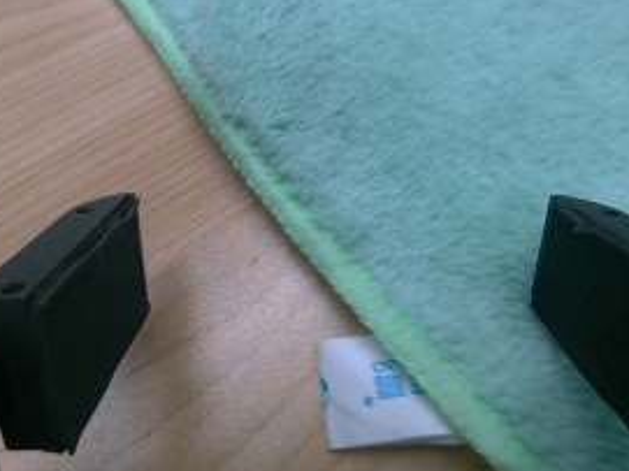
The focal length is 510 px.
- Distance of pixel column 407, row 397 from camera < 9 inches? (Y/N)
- Y
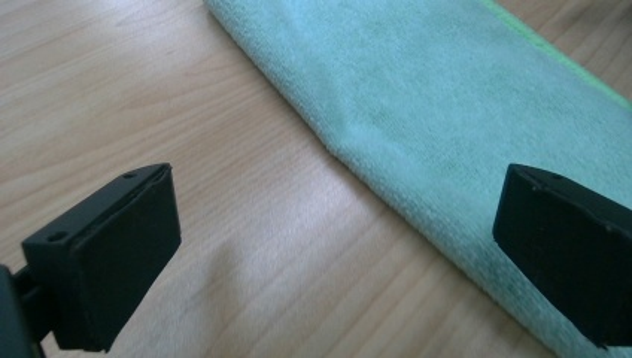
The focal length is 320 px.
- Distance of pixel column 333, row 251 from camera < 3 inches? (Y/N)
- N
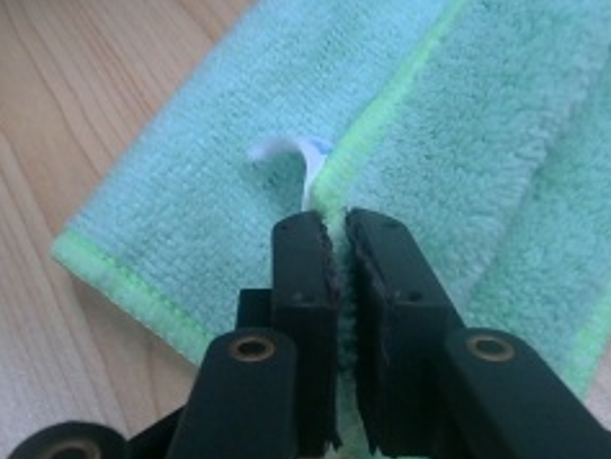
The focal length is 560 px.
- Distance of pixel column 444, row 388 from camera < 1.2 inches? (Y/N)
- N
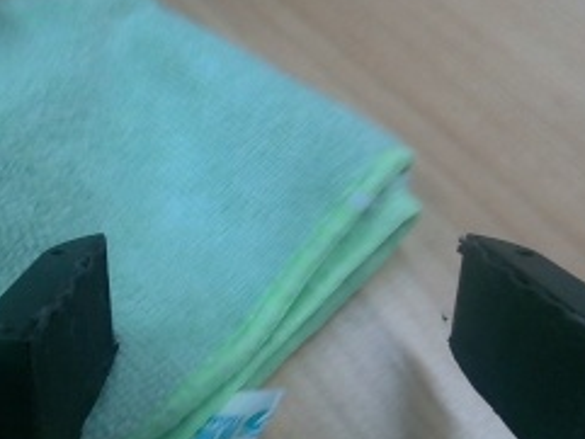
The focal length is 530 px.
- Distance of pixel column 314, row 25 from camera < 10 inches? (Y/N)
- Y
